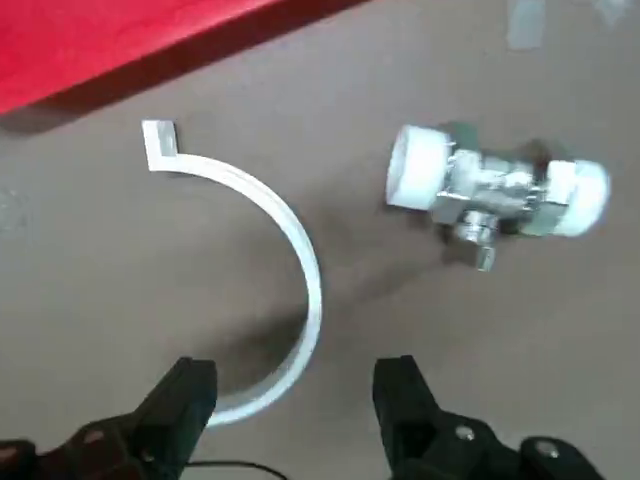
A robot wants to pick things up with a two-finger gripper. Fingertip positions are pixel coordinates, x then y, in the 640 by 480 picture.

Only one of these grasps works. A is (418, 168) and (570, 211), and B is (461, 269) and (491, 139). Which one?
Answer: B

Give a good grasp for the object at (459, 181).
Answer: [[458, 275], [496, 131]]

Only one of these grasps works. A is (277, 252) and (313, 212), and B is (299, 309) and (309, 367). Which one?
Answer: A

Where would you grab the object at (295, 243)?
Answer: [[283, 268], [335, 261]]

